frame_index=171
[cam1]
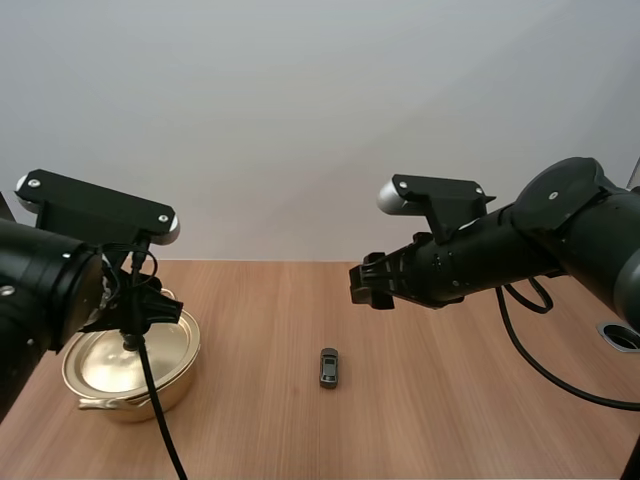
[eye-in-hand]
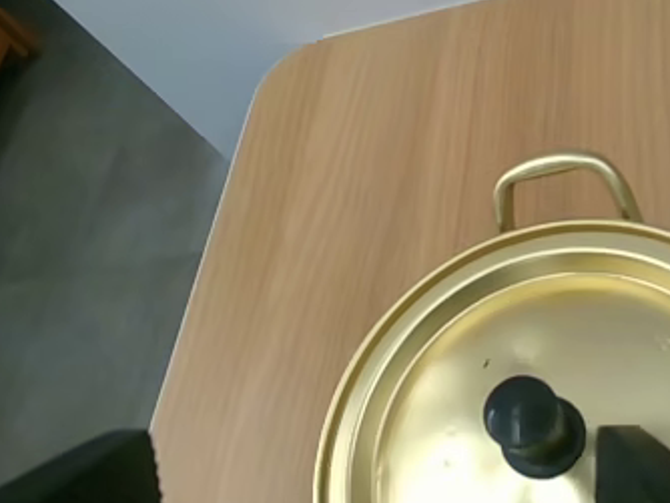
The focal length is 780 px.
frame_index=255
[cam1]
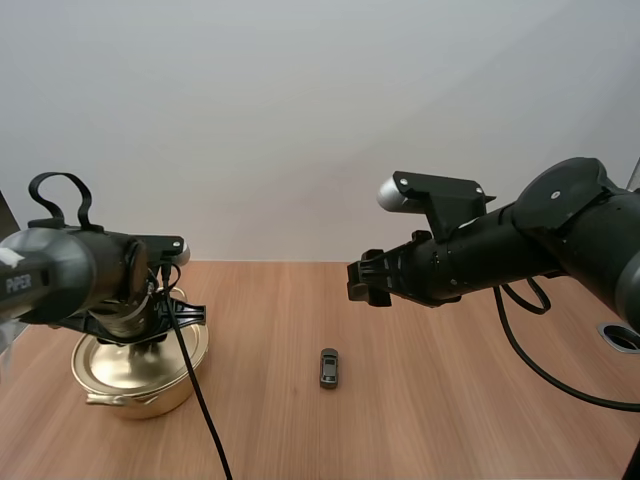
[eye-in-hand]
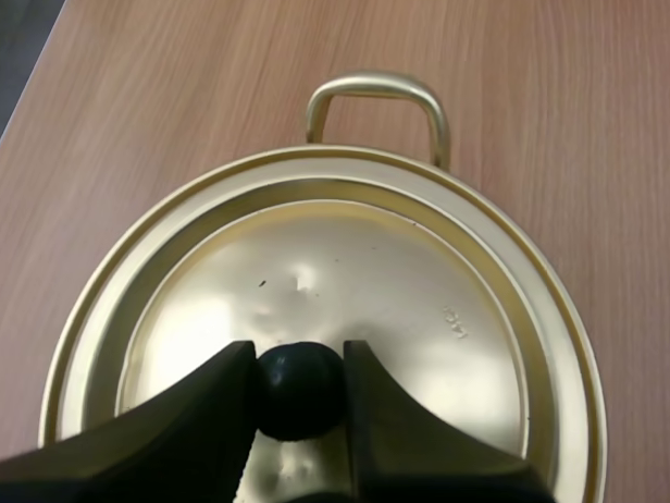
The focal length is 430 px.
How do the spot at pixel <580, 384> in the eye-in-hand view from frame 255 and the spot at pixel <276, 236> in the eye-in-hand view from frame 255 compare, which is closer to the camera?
the spot at pixel <580, 384> in the eye-in-hand view from frame 255
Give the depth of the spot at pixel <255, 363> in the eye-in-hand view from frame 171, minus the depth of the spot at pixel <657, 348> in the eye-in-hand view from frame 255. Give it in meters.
0.238 meters
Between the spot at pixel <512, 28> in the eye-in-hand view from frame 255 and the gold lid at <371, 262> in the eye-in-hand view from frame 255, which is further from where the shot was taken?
the spot at pixel <512, 28> in the eye-in-hand view from frame 255
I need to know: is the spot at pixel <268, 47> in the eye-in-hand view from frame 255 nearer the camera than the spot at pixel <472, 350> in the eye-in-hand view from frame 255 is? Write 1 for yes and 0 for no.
0
